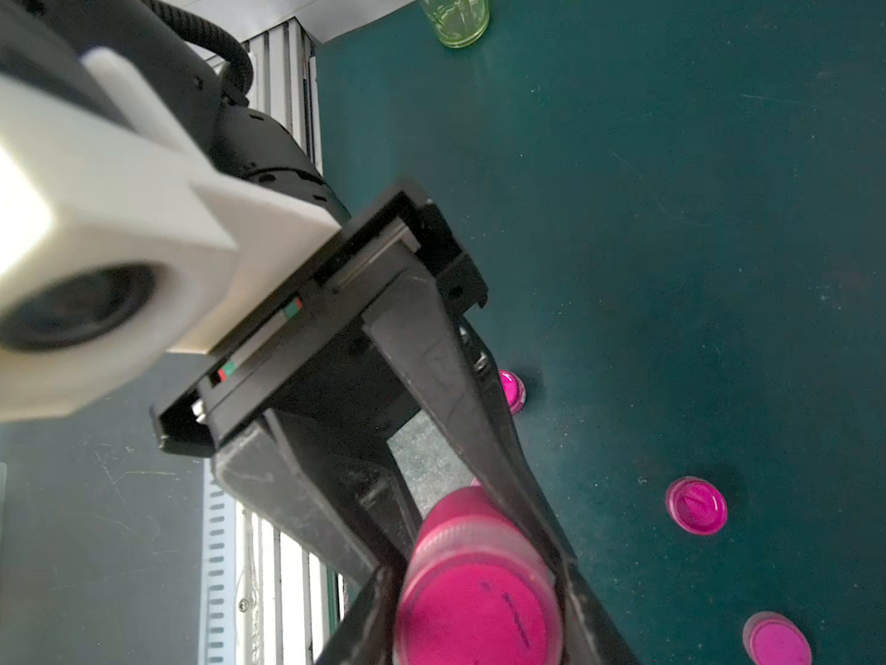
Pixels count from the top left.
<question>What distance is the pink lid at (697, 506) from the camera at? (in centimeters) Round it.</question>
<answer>The camera is 27 cm from the pink lid at (697, 506).</answer>
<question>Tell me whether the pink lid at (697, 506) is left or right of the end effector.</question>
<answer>Looks like right.</answer>
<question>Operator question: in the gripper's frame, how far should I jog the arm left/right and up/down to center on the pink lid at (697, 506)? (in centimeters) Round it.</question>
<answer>The alignment correction needed for the pink lid at (697, 506) in the tool frame is 15 cm to the right and 12 cm down.</answer>
